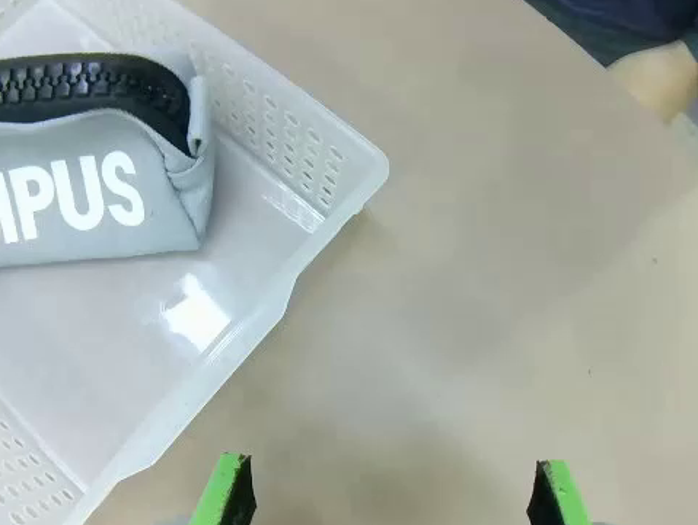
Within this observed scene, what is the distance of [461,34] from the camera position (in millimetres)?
310

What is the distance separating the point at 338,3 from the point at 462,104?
10.2 cm

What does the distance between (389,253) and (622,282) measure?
0.460 feet

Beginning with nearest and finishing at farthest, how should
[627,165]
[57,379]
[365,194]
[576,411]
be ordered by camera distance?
[365,194] → [57,379] → [576,411] → [627,165]

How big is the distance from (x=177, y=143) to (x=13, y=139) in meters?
0.078

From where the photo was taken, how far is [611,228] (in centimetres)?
28.7

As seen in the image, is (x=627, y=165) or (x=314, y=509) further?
(x=627, y=165)

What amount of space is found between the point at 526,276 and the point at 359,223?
9.5cm

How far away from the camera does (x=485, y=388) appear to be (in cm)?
25.7

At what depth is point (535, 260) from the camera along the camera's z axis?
10.88 inches

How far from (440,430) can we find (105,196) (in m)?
0.194

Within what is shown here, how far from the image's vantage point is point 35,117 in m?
0.178

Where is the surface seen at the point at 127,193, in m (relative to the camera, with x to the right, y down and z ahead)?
(-0.097, -0.032, 0.218)

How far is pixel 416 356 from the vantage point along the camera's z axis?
0.845 ft

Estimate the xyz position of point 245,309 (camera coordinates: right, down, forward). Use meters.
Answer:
(-0.051, 0.023, 0.253)

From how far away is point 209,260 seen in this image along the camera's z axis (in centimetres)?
25.6

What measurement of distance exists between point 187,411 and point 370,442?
105 millimetres

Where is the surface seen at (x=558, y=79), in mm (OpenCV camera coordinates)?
(134, -121, 309)

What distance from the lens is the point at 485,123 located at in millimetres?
294

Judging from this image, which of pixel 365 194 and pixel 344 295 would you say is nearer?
pixel 365 194

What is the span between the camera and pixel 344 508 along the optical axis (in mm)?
236

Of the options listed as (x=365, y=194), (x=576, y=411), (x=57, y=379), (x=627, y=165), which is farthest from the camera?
(x=627, y=165)

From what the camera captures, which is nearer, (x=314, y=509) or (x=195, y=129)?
(x=195, y=129)
